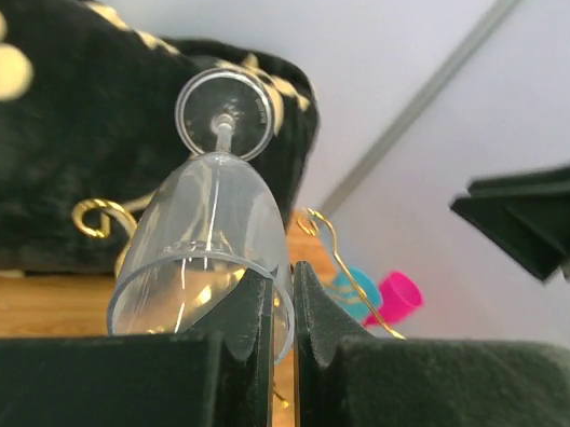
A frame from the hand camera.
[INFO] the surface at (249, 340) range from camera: 78 millimeters
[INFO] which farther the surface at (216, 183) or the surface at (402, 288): the surface at (402, 288)
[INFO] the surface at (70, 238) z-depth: 476 millimeters
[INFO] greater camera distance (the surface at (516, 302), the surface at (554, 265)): the surface at (516, 302)
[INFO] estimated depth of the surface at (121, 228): 497 millimeters
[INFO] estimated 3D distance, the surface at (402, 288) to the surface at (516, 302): 204 millimeters
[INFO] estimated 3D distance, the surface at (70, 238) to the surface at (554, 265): 466 millimeters
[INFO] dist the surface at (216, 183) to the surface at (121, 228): 377 millimeters
